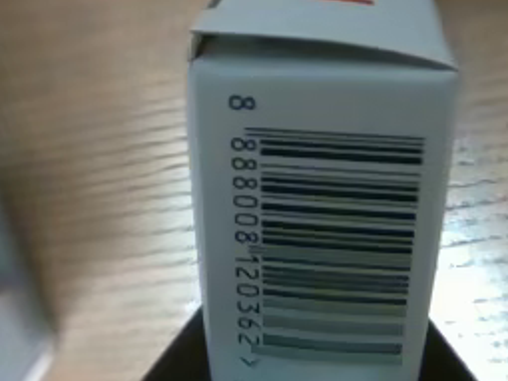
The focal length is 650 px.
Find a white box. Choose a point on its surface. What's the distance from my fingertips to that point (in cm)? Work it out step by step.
Where the fingertips would meet: pixel (307, 348), depth ≈ 9.5 cm
White box: pixel (321, 56), depth ≈ 5.8 cm
Forward = object depth − fingertip depth = 5.8 − 9.5 = -3.7 cm
Right of the fingertips ≈ 0.1 cm
Down from the fingertips ≈ -4.0 cm
Distance = √(forward² + right² + down²) = √((-3.7)² + 0.1² + (-4.0)²) = 5.4 cm
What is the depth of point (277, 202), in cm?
6.2
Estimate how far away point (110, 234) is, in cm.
17.7
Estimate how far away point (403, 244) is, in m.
0.063
